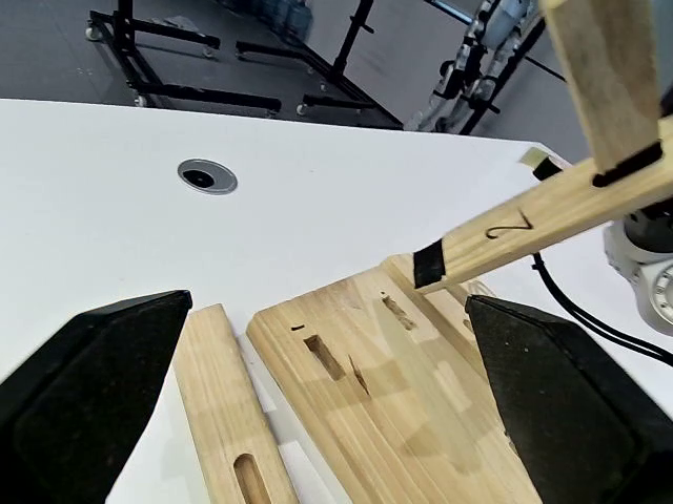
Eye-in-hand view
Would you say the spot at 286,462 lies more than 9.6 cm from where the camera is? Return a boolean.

True

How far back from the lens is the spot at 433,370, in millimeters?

249 mm.

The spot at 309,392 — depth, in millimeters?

198 mm.

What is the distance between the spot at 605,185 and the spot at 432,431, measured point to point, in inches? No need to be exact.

7 in.

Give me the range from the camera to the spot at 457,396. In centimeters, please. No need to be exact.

24 cm.

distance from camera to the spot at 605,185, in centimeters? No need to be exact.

18 cm.

